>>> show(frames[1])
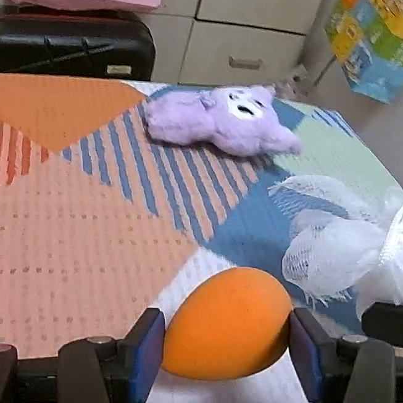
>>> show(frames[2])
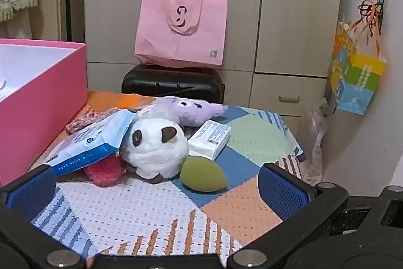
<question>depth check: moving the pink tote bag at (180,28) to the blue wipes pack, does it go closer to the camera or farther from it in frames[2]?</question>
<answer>closer</answer>
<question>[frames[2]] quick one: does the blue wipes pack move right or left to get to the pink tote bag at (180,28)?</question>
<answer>right</answer>
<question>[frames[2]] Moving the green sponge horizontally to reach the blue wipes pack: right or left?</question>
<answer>left</answer>
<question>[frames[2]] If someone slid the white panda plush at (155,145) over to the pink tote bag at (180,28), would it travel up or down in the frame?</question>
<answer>up</answer>
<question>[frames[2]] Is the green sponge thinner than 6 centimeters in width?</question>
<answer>yep</answer>
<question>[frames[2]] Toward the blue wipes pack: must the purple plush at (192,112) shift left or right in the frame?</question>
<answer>left</answer>
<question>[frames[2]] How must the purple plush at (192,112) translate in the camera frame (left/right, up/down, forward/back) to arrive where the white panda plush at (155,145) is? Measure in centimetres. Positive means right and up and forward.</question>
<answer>[-5.6, -3.0, -12.6]</answer>
